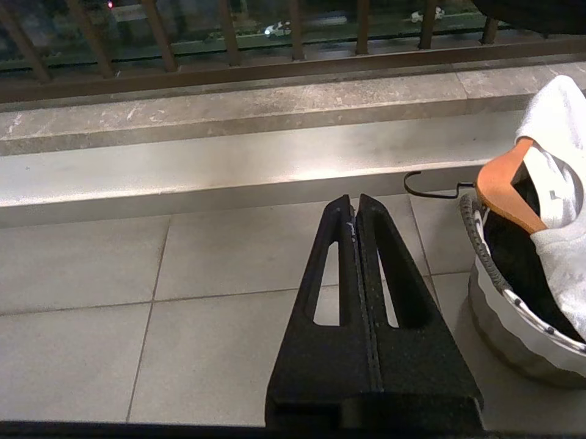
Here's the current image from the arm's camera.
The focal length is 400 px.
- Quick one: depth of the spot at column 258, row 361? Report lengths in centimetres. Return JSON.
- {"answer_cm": 72}
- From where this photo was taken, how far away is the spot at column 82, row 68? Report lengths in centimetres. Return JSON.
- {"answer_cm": 83}
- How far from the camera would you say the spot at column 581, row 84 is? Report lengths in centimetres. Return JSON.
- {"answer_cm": 73}
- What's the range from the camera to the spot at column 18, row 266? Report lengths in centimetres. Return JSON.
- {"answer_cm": 94}
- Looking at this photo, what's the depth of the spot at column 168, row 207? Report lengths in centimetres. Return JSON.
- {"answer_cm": 97}
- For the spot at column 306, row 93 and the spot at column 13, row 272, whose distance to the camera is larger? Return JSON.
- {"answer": "spot at column 13, row 272"}
